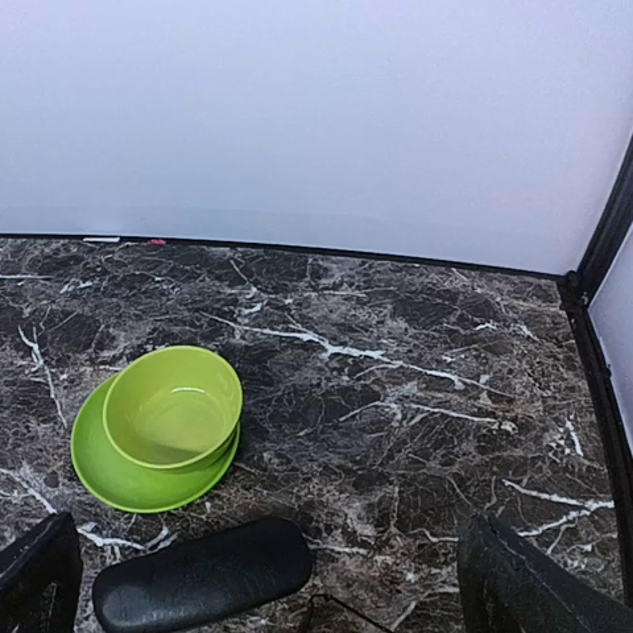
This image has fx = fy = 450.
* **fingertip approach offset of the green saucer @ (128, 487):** 18.8 centimeters
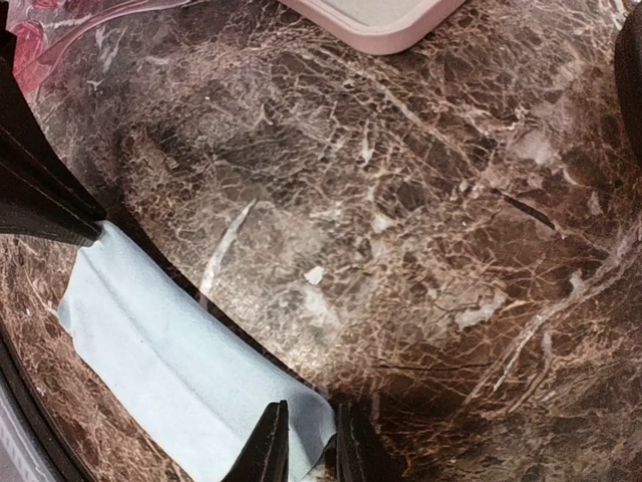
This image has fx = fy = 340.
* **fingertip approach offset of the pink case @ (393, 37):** 3.9 centimeters
